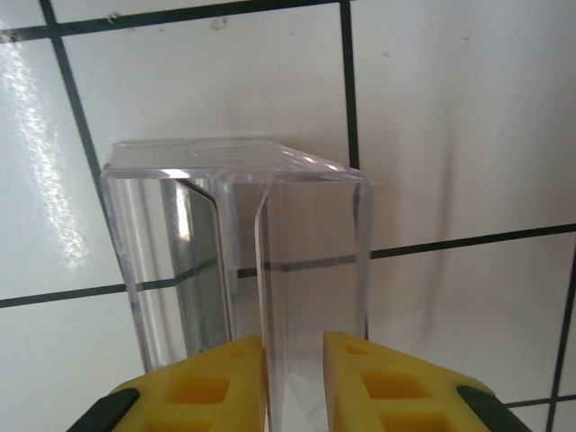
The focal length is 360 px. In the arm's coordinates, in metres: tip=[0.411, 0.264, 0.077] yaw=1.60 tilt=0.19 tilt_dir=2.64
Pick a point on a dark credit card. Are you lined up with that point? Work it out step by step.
Dark credit card: pixel (202, 270)
Going straight down, the gripper lands at: (280, 262)
Offset right in the picture ≈ -0.032 m
Offset up in the picture ≈ -0.003 m
Picture right, in the arm's axes = (cos(yaw), sin(yaw)) = (cos(1.60), sin(1.60)) = (-0.029, 1.000)
Picture up, in the arm's axes = (-sin(yaw), cos(yaw)) = (-1.000, -0.029)
Move = offset right × picture right + offset up × picture up = -0.032 × (-0.029, 1.000) + (-0.003) × (-1.000, -0.029) = (0.004, -0.032) m
Goal = tip + move = (0.411, 0.264) + (0.004, -0.032) = (0.415, 0.232) m
Length of the move = √(0.004² + (-0.032)²) = 0.032 m
Lined up (within 0.02 m)? 0.032 ≥ 0.02, so no
